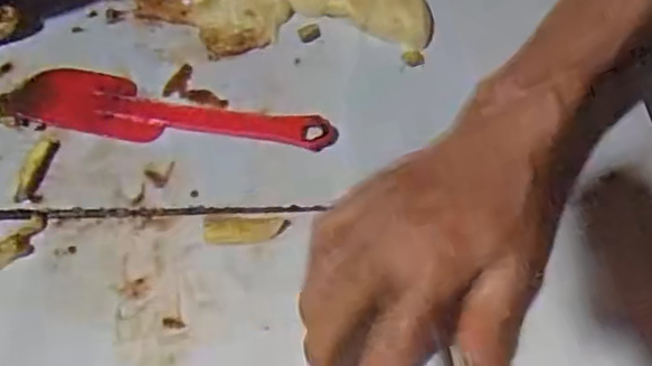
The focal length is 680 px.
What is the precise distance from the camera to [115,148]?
1.439ft

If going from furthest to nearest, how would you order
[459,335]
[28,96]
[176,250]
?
1. [28,96]
2. [176,250]
3. [459,335]

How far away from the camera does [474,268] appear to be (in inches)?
12.24

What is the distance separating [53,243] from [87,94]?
0.347ft

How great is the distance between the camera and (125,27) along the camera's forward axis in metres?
0.498

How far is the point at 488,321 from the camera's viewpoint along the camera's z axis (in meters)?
0.315

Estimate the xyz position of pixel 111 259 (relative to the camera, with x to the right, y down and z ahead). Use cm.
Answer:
(-11.9, 4.2, 39.8)

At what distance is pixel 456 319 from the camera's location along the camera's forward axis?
1.024ft

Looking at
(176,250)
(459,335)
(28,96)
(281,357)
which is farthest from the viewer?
(28,96)

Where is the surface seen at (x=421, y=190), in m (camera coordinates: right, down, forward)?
(0.046, 0.004, 0.324)

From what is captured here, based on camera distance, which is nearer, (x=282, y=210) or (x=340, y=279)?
(x=340, y=279)

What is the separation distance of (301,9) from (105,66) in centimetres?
14.3

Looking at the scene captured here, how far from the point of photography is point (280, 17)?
503 millimetres

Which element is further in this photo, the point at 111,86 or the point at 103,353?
the point at 111,86

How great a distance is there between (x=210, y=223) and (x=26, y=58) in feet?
0.641

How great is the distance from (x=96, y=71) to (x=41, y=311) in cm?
17.0

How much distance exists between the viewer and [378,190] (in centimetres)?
33.1

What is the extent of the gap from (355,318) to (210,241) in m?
0.119

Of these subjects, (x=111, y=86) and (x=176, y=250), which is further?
(x=111, y=86)

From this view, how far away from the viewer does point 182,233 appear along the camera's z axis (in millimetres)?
402

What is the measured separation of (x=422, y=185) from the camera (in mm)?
327

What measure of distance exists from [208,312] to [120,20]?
0.242 meters

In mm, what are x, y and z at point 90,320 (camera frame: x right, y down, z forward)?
(-123, 72, 378)
